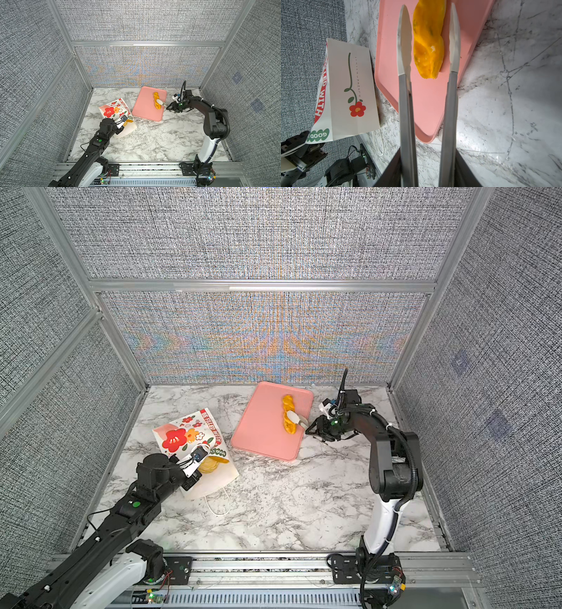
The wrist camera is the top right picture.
Say whether the tray at pixel (425, 105) is less than 5 cm from the pincer tips. Write 1 for yes and 0 for no. Answer: 0
side-to-side offset of the yellow pepper at pixel (428, 43) from fingertips Answer: Right by 0.2 cm.
how far ahead along the gripper direction is the yellow pepper at pixel (428, 43) Answer: 9.5 cm.
